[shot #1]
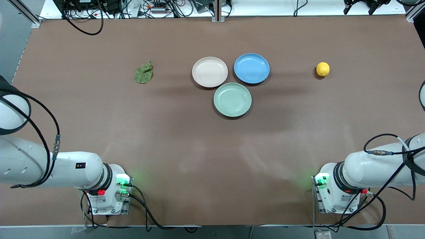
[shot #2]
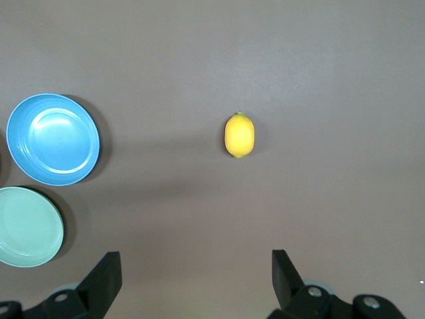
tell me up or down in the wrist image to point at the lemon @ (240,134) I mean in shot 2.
Up
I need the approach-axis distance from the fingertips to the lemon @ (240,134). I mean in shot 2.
About 34.1 cm
